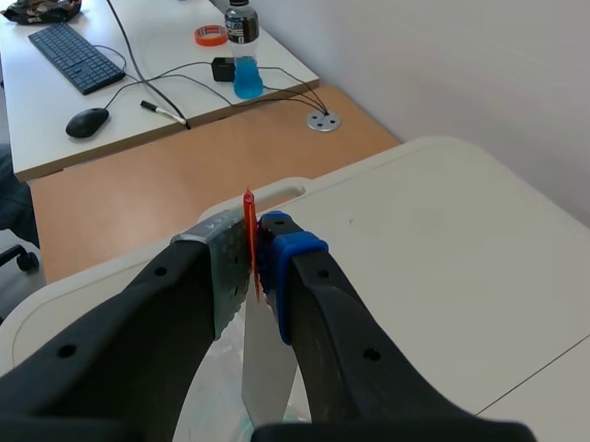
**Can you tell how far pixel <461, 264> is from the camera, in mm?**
379 mm.

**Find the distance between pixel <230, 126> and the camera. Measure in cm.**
88 cm.

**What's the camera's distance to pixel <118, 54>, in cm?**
107 cm.

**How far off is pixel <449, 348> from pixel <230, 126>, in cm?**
69 cm.

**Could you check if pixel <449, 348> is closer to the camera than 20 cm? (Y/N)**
N.

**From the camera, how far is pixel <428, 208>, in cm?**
43 cm.

